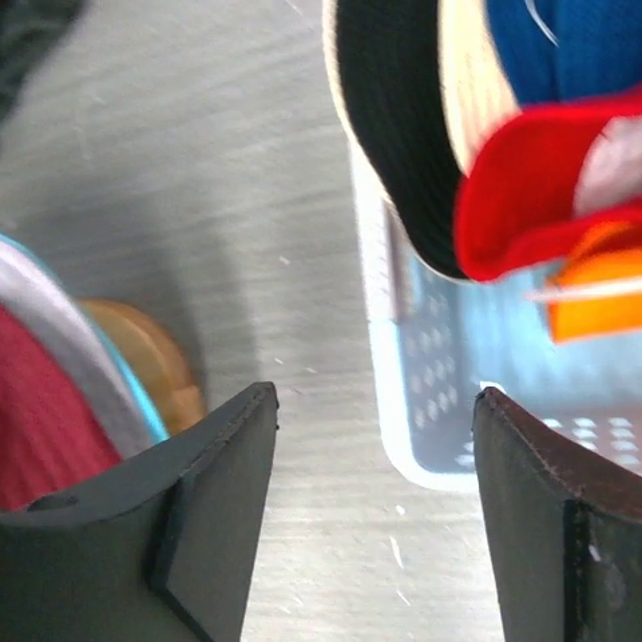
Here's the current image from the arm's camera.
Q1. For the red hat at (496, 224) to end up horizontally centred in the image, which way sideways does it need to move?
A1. left

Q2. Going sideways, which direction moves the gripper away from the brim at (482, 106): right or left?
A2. left

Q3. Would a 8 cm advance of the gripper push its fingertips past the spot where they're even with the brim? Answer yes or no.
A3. no

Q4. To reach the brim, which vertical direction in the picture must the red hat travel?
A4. up

